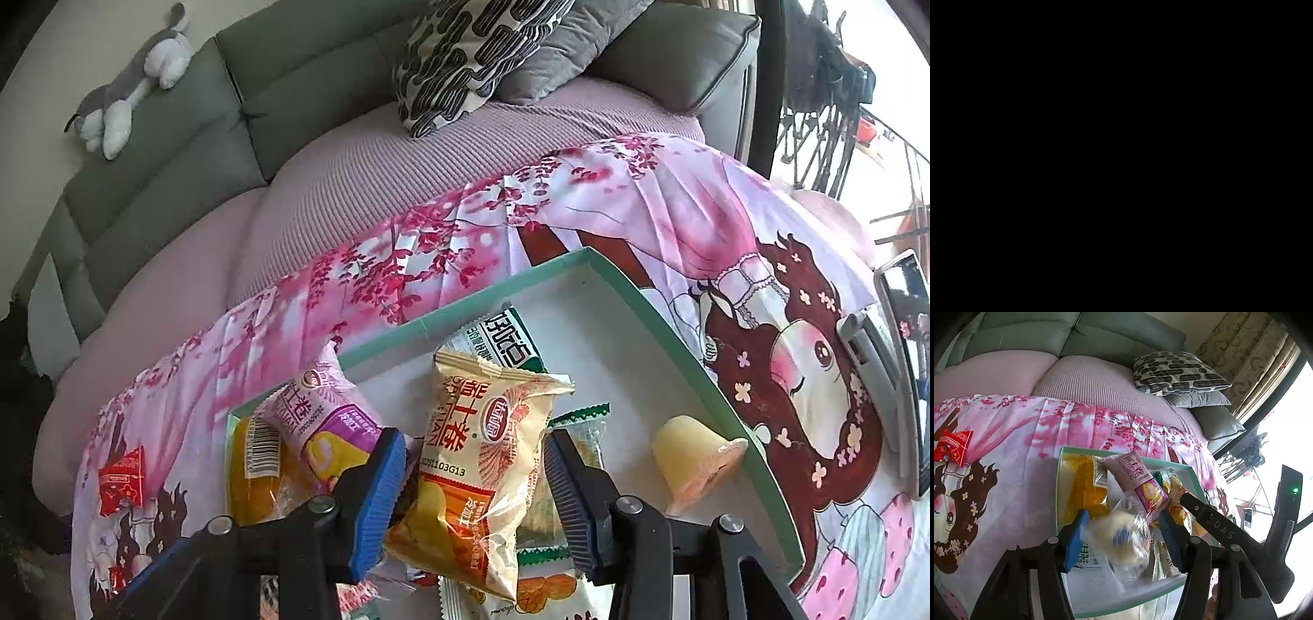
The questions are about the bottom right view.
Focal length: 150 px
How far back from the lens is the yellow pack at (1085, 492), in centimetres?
16.4 cm
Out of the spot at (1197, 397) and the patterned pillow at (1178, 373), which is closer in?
the patterned pillow at (1178, 373)
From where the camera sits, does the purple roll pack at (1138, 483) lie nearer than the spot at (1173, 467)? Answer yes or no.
yes
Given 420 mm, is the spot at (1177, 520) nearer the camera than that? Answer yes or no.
yes
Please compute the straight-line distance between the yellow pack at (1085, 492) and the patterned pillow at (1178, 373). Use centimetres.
57.4 cm
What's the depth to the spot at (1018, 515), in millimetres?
149 mm
